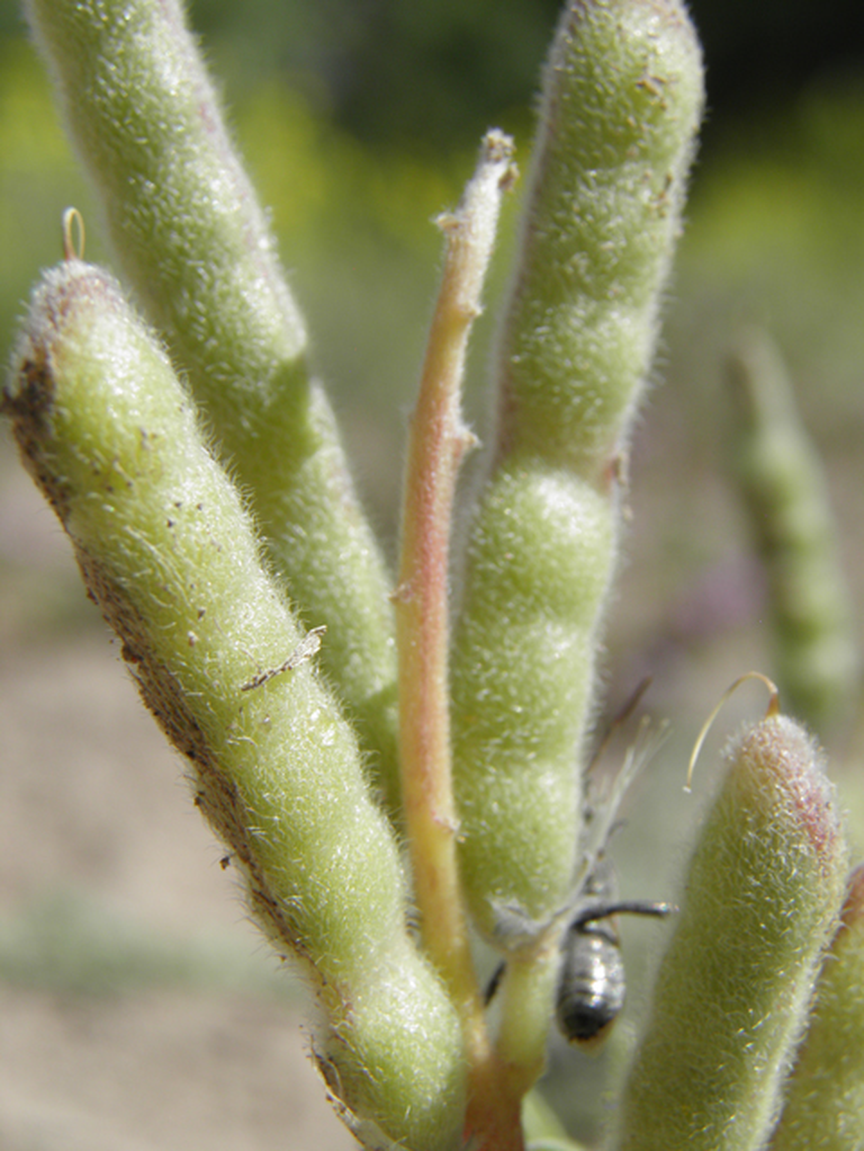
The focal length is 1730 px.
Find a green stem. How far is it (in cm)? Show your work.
Location: (431, 615)
Edge pixels: (474, 1126), (495, 133)
Apparent size = √((495 − 474)² + (1126 − 133)²) = 993 px
Actual size ≈ 5.3 cm
Distance = focal length × actual size / apparent size = 1730 × 5.3 / 993 = 9.2 cm
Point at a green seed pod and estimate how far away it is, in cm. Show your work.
Location: (742, 954)
Edge pixels: (688, 1148), (800, 727)
Apparent size = √((800 − 688)² + (1148 − 727)²) = 436 px
Actual size ≈ 2.2 cm
Distance = focal length × actual size / apparent size = 1730 × 2.2 / 436 = 8.7 cm
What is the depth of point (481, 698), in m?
0.097
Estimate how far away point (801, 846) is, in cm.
8.6
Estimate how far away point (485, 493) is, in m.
0.101
